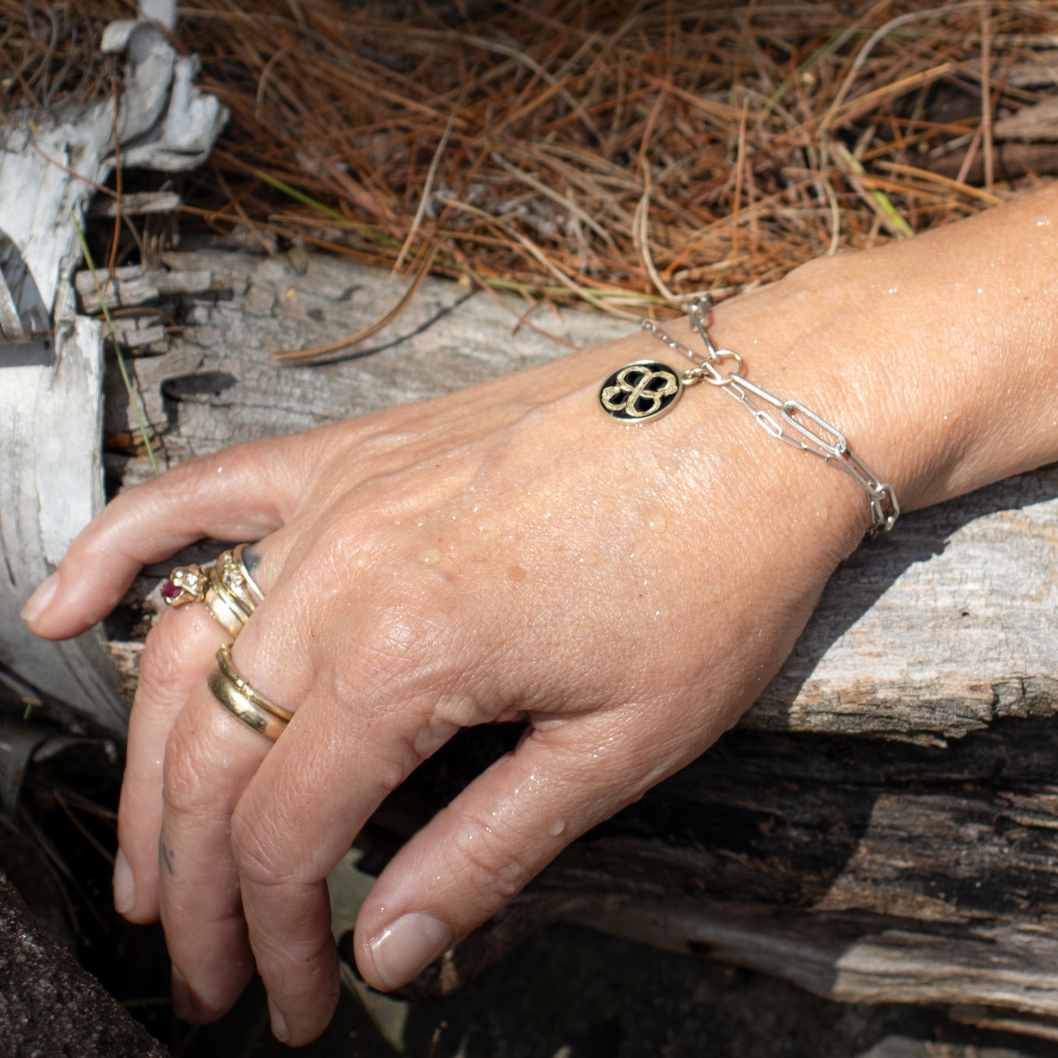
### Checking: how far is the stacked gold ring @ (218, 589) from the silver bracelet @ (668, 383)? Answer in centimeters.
Approx. 9.8 cm.

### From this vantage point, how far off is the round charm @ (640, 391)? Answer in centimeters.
Approx. 23.6 cm.

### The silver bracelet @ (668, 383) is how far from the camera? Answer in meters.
Approx. 0.236 m.

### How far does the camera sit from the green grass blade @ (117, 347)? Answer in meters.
Approx. 0.281 m.

